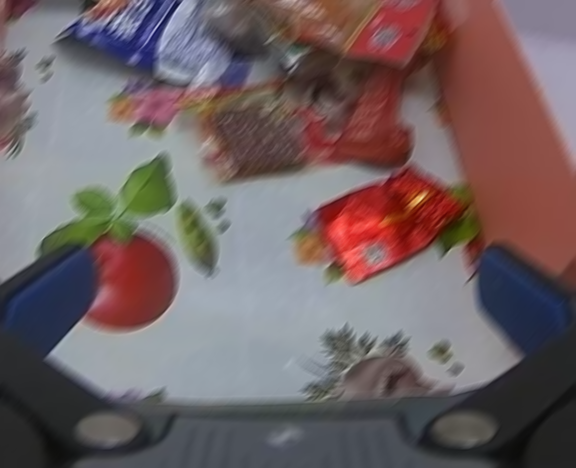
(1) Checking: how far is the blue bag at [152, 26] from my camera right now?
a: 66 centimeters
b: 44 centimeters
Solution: b
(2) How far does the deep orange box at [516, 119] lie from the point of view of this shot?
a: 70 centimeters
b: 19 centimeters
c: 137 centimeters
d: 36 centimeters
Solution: d
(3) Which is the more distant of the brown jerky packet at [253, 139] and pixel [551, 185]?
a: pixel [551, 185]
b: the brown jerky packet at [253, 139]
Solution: b
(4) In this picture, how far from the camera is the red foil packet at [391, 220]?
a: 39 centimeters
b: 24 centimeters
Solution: a
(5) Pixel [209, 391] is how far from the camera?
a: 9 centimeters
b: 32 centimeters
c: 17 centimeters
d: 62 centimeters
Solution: b
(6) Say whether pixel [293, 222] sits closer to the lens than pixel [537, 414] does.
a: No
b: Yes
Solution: a
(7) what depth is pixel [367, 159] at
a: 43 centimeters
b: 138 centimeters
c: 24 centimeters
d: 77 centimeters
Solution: a
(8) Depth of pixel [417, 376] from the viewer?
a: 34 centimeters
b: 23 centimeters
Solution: a
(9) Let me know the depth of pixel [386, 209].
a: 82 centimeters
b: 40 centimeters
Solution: b
